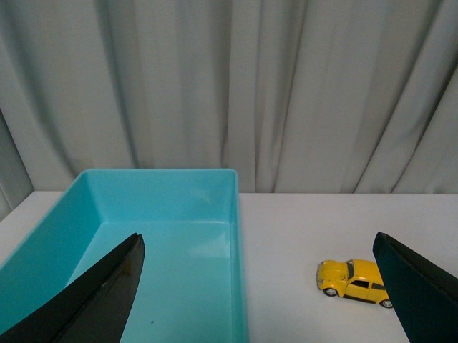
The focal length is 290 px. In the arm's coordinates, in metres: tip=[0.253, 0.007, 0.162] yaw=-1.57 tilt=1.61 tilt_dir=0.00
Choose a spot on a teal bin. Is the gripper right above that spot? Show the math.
Teal bin: at (165, 244)
Going straight down, the gripper lands: below the picture
Gap right in the picture ≈ -0.100 m
Gap up in the picture ≈ 0.265 m
Picture right, in the arm's axes = (cos(yaw), sin(yaw)) = (cos(-1.57), sin(-1.57)) = (0.001, -1.000)
Picture up, in the arm's axes = (-sin(yaw), cos(yaw)) = (1.000, 0.001)
Move = gap right × picture right + gap up × picture up = -0.100 × (0.001, -1.000) + 0.265 × (1.000, 0.001) = (0.265, 0.100) m
Goal = tip + move = (0.253, 0.007) + (0.265, 0.100) = (0.518, 0.107) m
Distance to move = √(0.265² + 0.100²) = 0.283 m
Lined up (within 0.02 m)? 0.283 ≥ 0.02, so no
